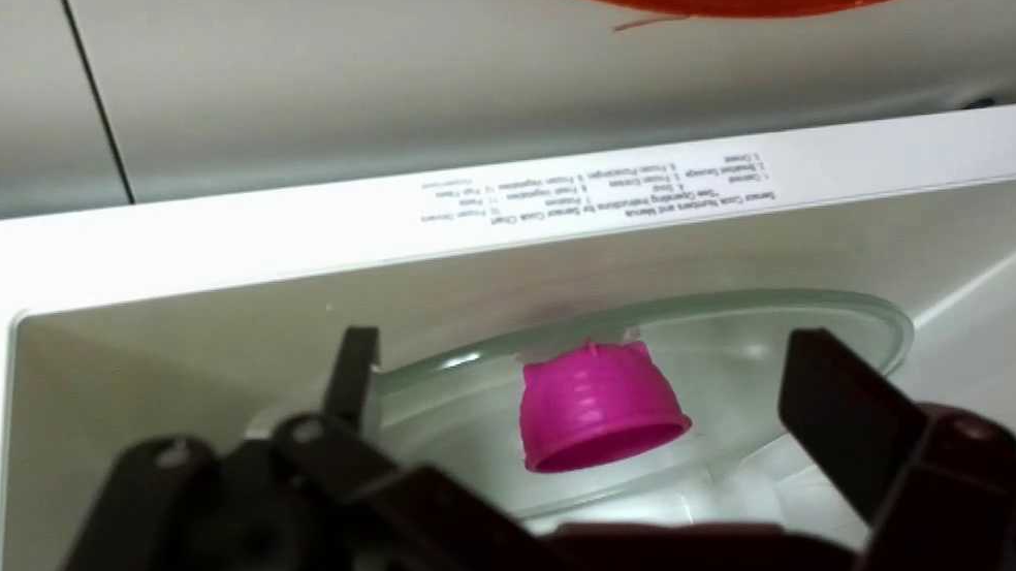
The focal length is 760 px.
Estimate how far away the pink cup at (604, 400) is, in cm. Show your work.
Real size ≈ 5.3 cm
Edges: (520, 429), (666, 380)
Apparent size = √((666 - 520)² + (429 - 380)²) = 154 px
Depth = focal length · real size / apparent size = 760 · 5.3 / 154 = 26.2 cm
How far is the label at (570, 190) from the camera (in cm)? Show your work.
Real size ≈ 11.9 cm
Edges: (422, 201), (772, 177)
Apparent size = √((772 - 422)² + (201 - 177)²) = 351 px
Depth = focal length · real size / apparent size = 760 · 11.9 / 351 = 25.8 cm
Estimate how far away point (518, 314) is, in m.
0.280
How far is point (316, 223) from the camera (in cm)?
23.3
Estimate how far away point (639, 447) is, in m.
0.289
